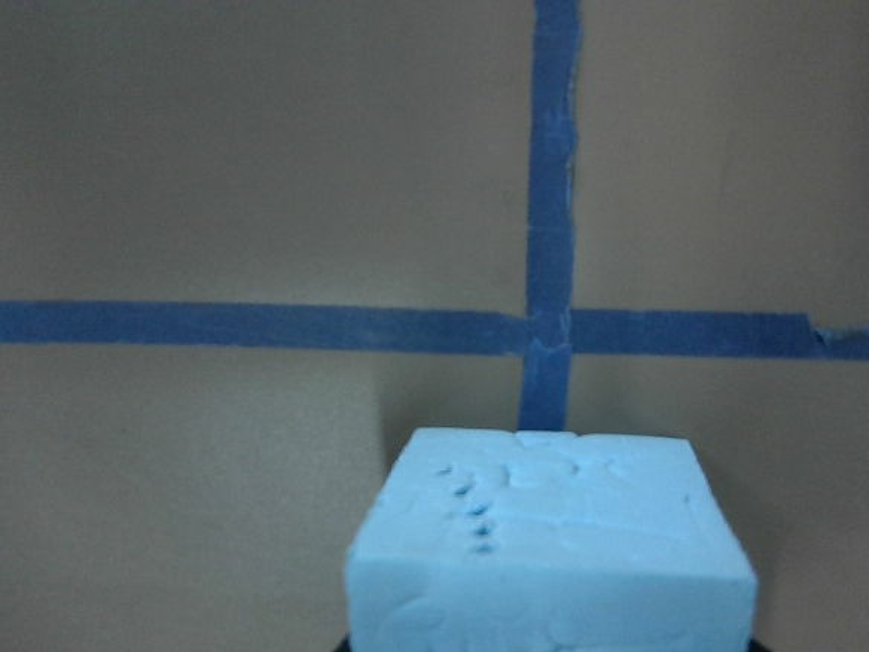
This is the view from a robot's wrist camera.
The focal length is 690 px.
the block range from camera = 10.0 centimetres
